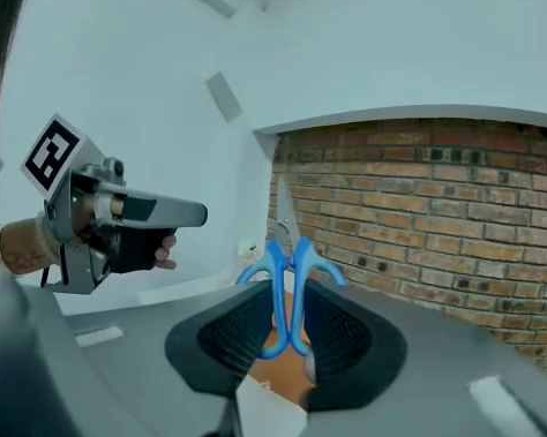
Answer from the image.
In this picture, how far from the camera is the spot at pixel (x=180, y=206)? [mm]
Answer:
About 157 mm.
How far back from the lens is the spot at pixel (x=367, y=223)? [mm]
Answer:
About 586 mm.
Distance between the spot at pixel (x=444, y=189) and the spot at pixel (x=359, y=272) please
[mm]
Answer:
About 428 mm.
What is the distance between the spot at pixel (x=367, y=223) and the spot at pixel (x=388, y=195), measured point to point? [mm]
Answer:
About 127 mm.
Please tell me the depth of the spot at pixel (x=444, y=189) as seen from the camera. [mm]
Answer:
About 397 mm.
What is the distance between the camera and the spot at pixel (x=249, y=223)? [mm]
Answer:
About 868 mm.
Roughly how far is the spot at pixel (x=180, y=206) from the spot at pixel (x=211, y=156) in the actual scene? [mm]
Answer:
About 707 mm.
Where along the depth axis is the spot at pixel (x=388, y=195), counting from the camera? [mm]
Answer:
About 528 mm.
